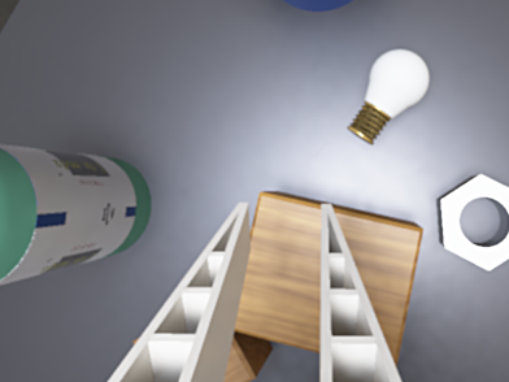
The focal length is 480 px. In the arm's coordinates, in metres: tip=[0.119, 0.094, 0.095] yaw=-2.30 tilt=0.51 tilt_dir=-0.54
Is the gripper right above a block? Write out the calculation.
Block: at (295, 269)
Going straight down, the gripper lands at: (301, 218)
Error right in the picture ≈ -0.002 m
Error up in the picture ≈ -0.018 m
Picture right, in the arm's axes = (cos(yaw), sin(yaw)) = (cos(-2.30), sin(-2.30)) = (-0.666, -0.746)
Picture up, in the arm's axes = (-sin(yaw), cos(yaw)) = (0.746, -0.666)
Move = error right * picture right + error up * picture up = -0.002 * (-0.666, -0.746) + (-0.018) * (0.746, -0.666) = (-0.012, 0.013) m
Target = tip + move = (0.119, 0.094) + (-0.012, 0.013) = (0.107, 0.107) m
Distance to move = sqrt((-0.012)^2 + 0.013^2) = 0.018 m
Lined up (within 0.02 m)? 0.018 < 0.02, so yes
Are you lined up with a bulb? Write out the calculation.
Bulb: at (390, 91)
Going straight down, the gripper lands at: (301, 218)
Error right in the picture ≈ 0.033 m
Error up in the picture ≈ 0.051 m
Picture right, in the arm's axes = (cos(yaw), sin(yaw)) = (cos(-2.30), sin(-2.30)) = (-0.666, -0.746)
Picture up, in the arm's axes = (-sin(yaw), cos(yaw)) = (0.746, -0.666)
Move = error right * picture right + error up * picture up = 0.033 * (-0.666, -0.746) + 0.051 * (0.746, -0.666) = (0.016, -0.059) m
Target = tip + move = (0.119, 0.094) + (0.016, -0.059) = (0.135, 0.035) m
Distance to move = sqrt(0.016^2 + (-0.059)^2) = 0.061 m
Lined up (within 0.02 m)? 0.061 >= 0.02, so no
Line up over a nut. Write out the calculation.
Nut: at (507, 230)
Going straight down, the gripper lands at: (301, 218)
Error right in the picture ≈ 0.079 m
Error up in the picture ≈ -0.004 m
Picture right, in the arm's axes = (cos(yaw), sin(yaw)) = (cos(-2.30), sin(-2.30)) = (-0.666, -0.746)
Picture up, in the arm's axes = (-sin(yaw), cos(yaw)) = (0.746, -0.666)
Move = error right * picture right + error up * picture up = 0.079 * (-0.666, -0.746) + (-0.004) * (0.746, -0.666) = (-0.056, -0.056) m
Target = tip + move = (0.119, 0.094) + (-0.056, -0.056) = (0.063, 0.038) m
Distance to move = sqrt((-0.056)^2 + (-0.056)^2) = 0.079 m
Lined up to begin with (within 0.02 m)? 0.079 >= 0.02, so no
